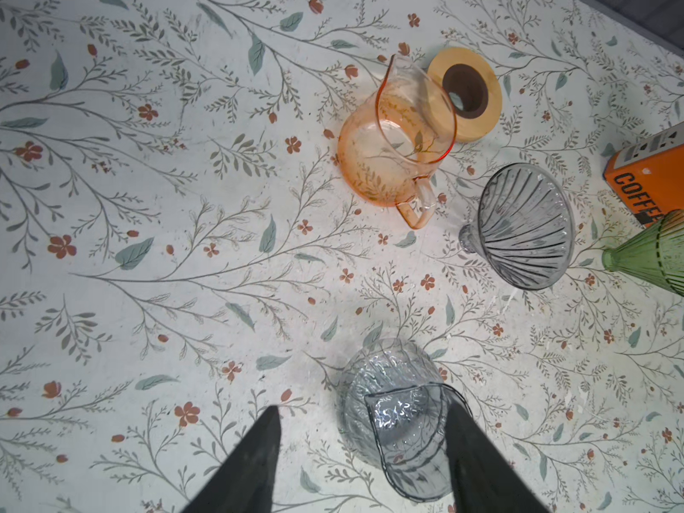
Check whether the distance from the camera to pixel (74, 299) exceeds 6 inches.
Yes.
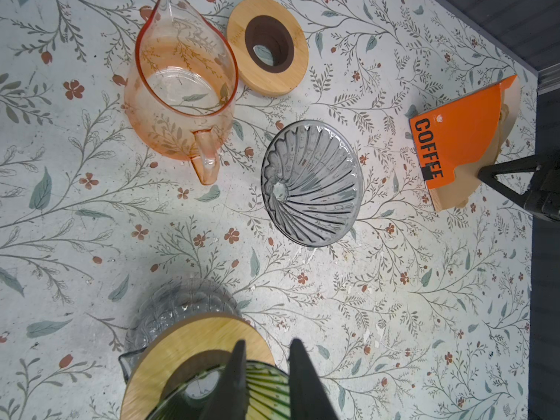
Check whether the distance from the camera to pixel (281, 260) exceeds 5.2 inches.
Yes.
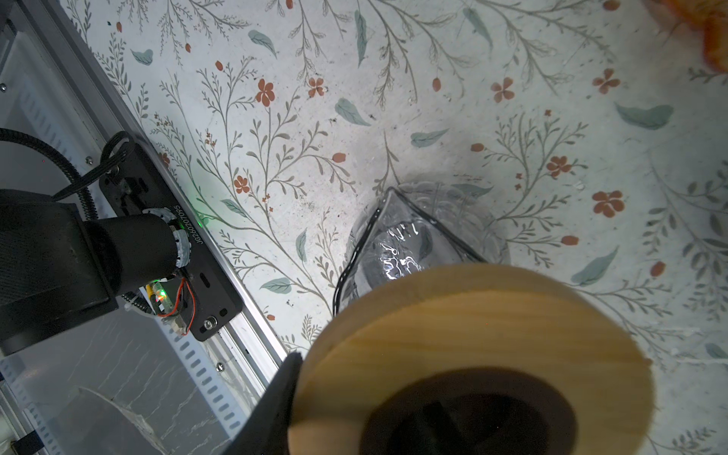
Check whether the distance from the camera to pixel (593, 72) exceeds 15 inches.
No.
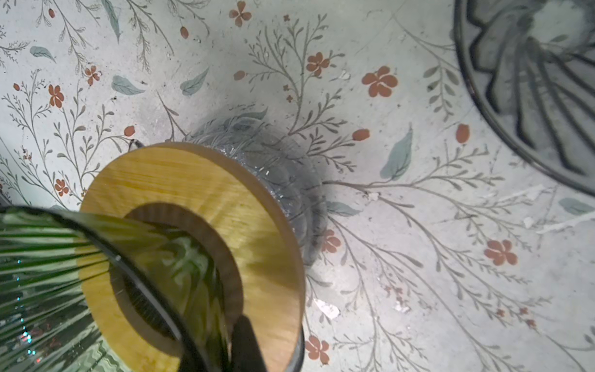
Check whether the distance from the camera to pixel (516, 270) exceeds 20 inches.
No.
